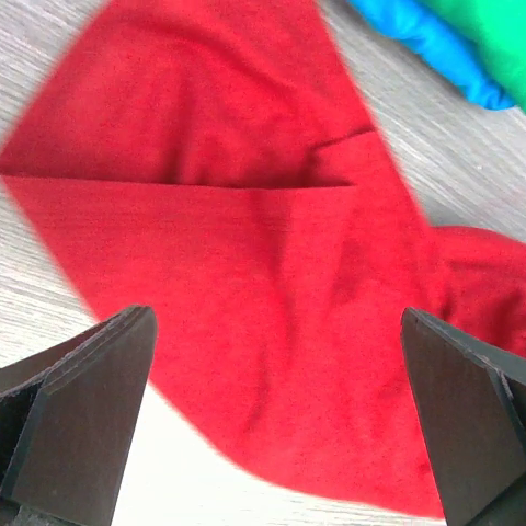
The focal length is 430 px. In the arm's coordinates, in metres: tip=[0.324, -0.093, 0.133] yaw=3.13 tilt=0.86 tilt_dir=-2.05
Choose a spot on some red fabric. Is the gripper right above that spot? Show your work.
Red fabric: at (199, 167)
Spot straight below the gripper: (193, 275)
Offset right in the picture: about 0.008 m
Offset up in the picture: about 0.061 m
Picture right, in the arm's axes = (cos(yaw), sin(yaw)) = (cos(3.13), sin(3.13)) = (-1.000, 0.012)
Picture up, in the arm's axes = (-sin(yaw), cos(yaw)) = (-0.012, -1.000)
Move = offset right * picture right + offset up * picture up = 0.008 * (-1.000, 0.012) + 0.061 * (-0.012, -1.000) = (-0.009, -0.061) m
Goal = tip + move = (0.324, -0.093) + (-0.009, -0.061) = (0.315, -0.154) m
Length of the move = sqrt((-0.009)^2 + (-0.061)^2) = 0.062 m
Lined up (within 0.02 m)? 0.062 >= 0.02, so no
